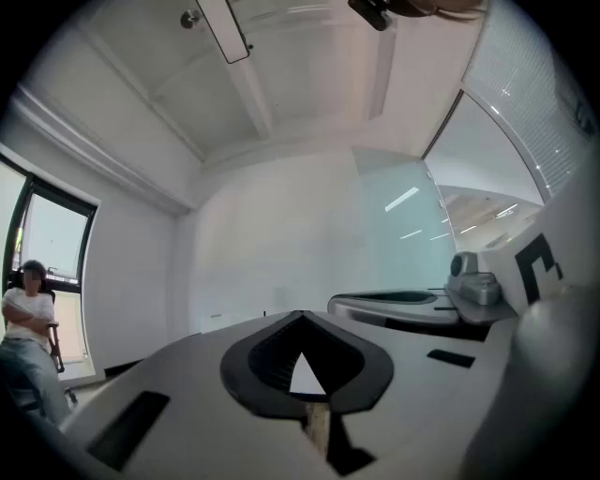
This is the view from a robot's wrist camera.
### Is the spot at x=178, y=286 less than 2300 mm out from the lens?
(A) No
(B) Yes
(B) Yes

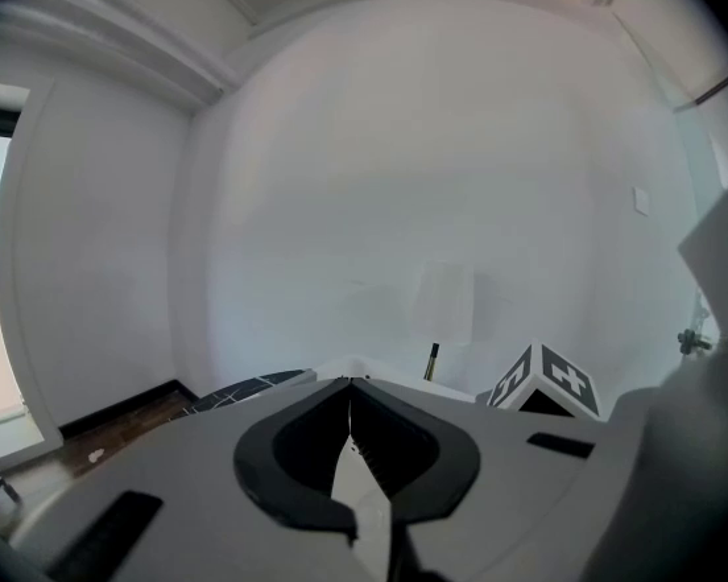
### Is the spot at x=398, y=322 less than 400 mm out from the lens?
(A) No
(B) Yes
(A) No

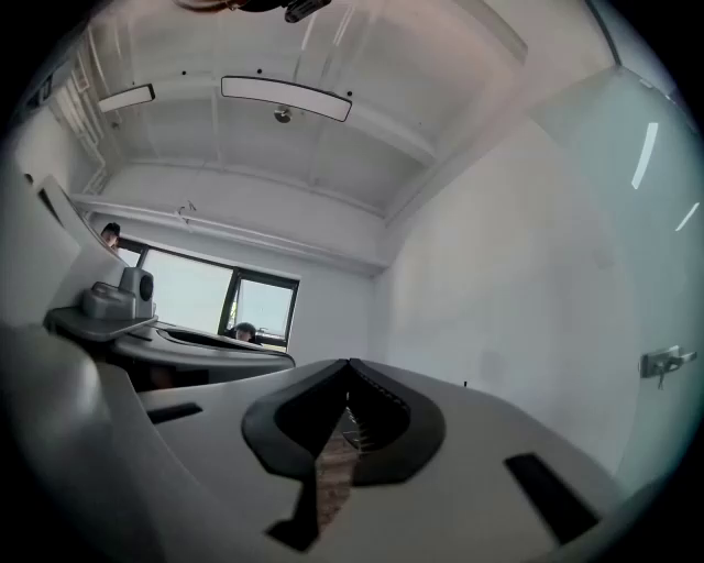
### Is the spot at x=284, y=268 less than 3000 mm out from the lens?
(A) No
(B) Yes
(B) Yes

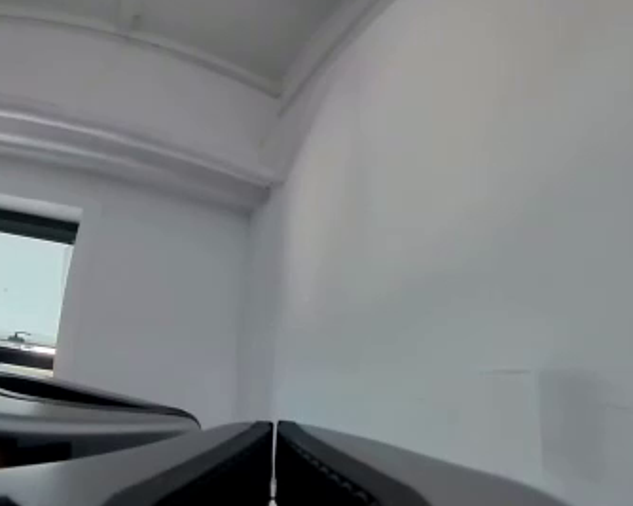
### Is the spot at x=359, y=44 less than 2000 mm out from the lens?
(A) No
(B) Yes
(B) Yes

